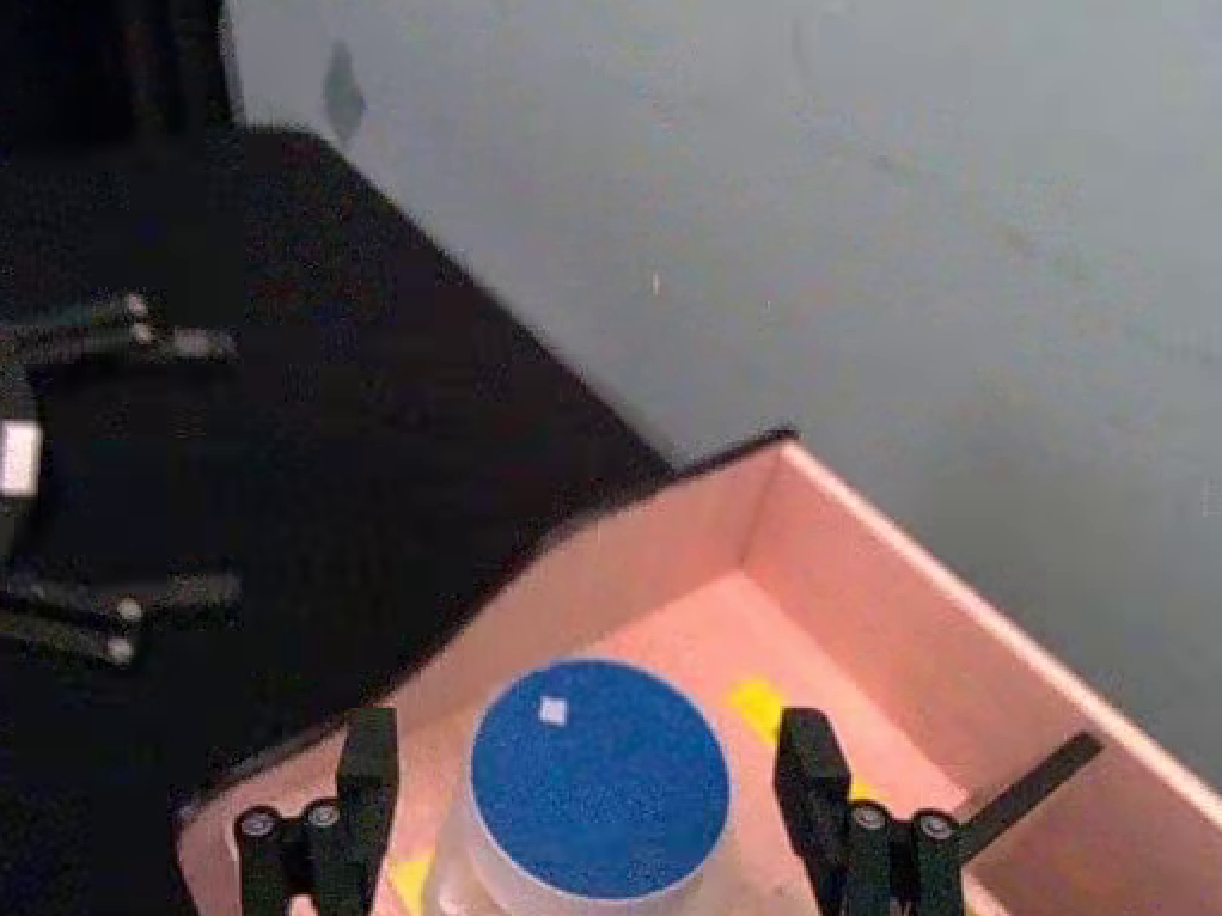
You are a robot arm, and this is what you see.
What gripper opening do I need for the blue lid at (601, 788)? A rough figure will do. 5 centimetres
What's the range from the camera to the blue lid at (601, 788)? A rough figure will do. 19 centimetres
